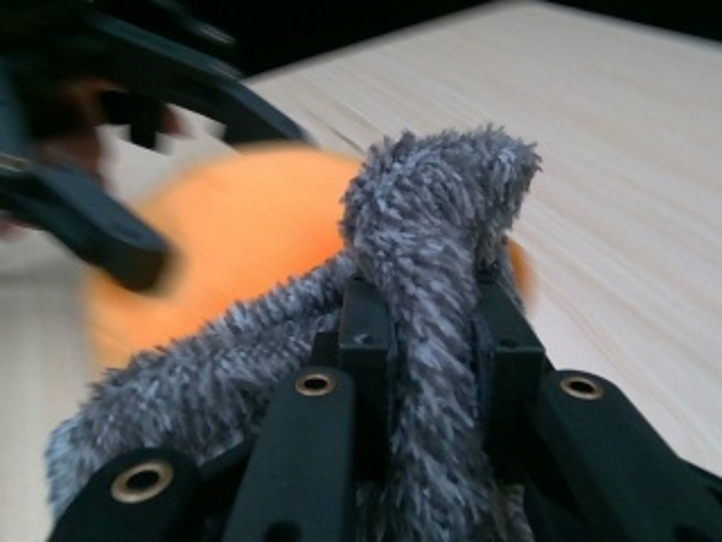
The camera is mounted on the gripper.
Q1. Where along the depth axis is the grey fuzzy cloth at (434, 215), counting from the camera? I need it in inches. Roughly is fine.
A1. Roughly 3 in.

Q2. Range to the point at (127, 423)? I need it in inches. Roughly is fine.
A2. That's 3 in.

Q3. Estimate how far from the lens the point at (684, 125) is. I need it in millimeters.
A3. 338 mm or so.

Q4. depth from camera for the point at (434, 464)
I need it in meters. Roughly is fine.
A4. Around 0.07 m.

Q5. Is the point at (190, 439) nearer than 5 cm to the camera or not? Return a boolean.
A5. False

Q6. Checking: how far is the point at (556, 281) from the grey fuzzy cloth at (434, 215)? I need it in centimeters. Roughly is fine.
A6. About 18 cm.

